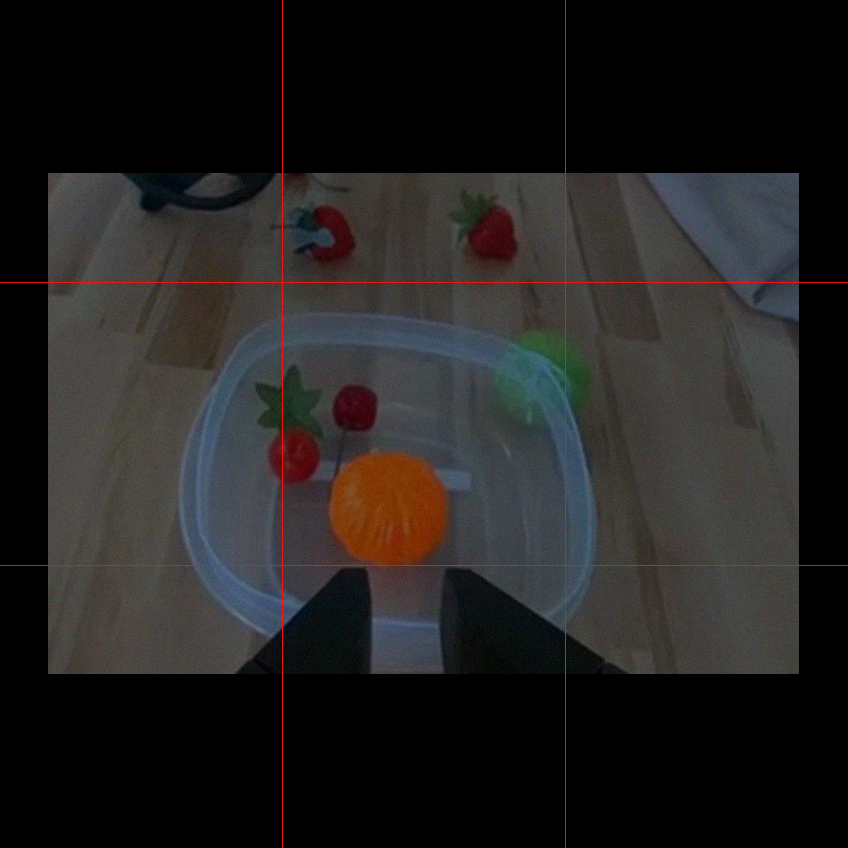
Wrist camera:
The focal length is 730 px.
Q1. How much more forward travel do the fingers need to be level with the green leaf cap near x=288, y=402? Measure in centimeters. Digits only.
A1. 27.0

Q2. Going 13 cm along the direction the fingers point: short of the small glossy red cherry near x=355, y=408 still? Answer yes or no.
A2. yes

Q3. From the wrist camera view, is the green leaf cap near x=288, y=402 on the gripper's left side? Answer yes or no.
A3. yes

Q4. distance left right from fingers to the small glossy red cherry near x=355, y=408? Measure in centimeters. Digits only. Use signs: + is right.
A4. -0.9

